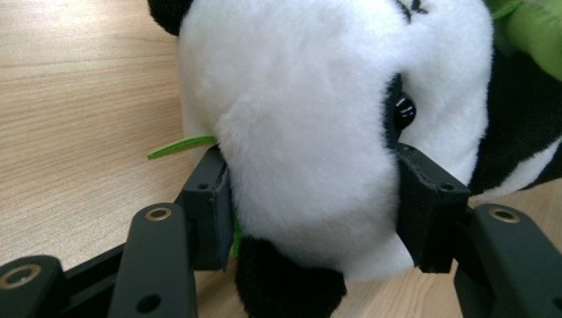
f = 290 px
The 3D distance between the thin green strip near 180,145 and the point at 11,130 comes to 6.5cm.
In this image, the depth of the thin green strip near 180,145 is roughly 13.8cm.
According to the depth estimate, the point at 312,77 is 8.7cm from the camera.
